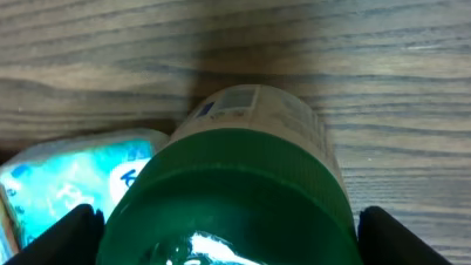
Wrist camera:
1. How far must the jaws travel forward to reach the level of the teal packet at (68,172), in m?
0.053 meters
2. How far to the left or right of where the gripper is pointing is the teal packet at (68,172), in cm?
left 7.0 centimeters
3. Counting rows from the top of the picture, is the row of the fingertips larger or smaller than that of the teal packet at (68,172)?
larger
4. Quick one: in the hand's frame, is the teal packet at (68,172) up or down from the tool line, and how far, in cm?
down 2.4 centimeters
